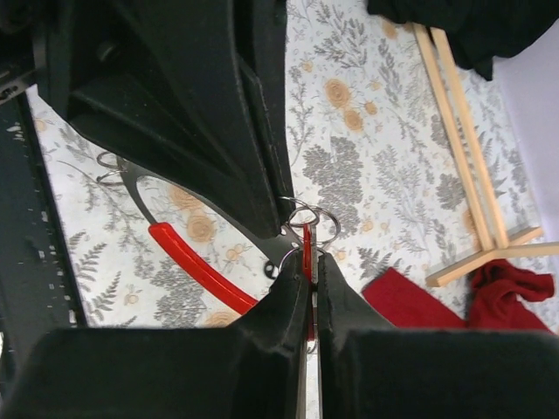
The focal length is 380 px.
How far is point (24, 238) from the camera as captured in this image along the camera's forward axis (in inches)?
13.06

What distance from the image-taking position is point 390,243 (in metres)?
0.49

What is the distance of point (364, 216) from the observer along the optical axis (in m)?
0.48

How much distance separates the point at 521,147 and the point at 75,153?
69.8 centimetres

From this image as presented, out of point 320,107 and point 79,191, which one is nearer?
point 79,191

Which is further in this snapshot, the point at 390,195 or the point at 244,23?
the point at 390,195

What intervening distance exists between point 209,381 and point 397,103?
56.2 centimetres

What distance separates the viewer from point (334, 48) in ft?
1.66

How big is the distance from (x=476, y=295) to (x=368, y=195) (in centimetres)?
21.8

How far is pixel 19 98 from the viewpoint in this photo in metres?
0.35

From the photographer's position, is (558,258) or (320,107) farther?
(558,258)

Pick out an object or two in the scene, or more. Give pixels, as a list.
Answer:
- keyring [202,269]

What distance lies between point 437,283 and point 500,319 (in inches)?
4.30

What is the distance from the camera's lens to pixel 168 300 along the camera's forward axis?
0.37m

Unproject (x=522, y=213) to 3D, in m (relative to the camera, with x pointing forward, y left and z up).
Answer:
(0.619, -0.425, -0.007)

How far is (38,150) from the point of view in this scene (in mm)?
348

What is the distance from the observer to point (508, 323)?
1.638ft

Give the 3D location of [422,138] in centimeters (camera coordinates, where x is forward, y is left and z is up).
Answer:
(54.6, -21.3, 10.6)
